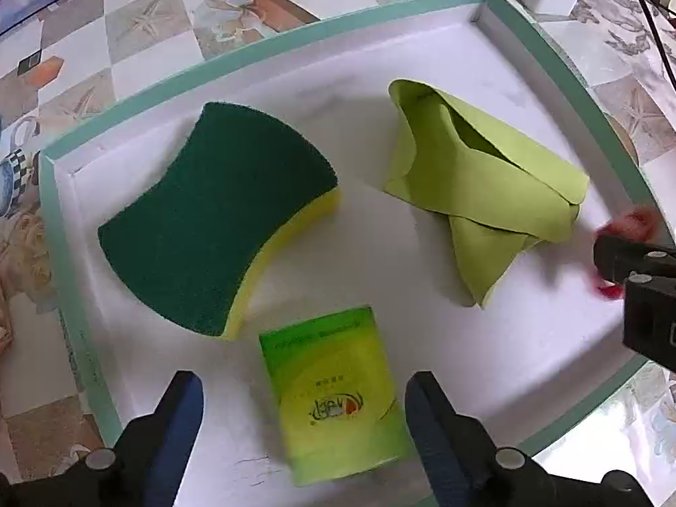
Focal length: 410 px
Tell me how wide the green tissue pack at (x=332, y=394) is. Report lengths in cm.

4.8 cm

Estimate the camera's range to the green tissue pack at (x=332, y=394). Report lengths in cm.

15.4 cm

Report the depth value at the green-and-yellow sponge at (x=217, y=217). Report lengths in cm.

16.6 cm

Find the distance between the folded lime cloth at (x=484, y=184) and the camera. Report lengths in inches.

6.8 in

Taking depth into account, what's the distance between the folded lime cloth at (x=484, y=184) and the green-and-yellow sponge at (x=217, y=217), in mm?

121 mm

